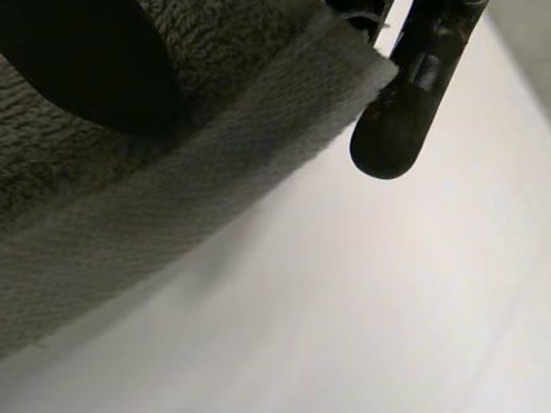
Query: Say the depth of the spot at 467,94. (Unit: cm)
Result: Approx. 47.7 centimetres
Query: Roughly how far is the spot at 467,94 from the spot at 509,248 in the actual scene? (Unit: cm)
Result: Approx. 14.5 centimetres
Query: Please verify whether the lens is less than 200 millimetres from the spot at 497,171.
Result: No
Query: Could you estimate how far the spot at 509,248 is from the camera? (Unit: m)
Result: Approx. 0.427 metres
